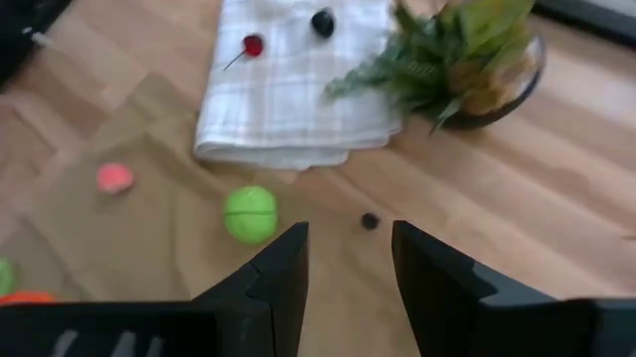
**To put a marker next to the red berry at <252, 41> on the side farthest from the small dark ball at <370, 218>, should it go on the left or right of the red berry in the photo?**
Left.

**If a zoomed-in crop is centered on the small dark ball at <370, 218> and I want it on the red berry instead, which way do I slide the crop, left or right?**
Left.

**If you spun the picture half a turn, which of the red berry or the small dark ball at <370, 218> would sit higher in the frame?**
The small dark ball.

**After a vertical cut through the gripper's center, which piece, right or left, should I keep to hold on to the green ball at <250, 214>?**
Left.

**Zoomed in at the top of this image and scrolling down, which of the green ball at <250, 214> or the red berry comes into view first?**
The red berry.

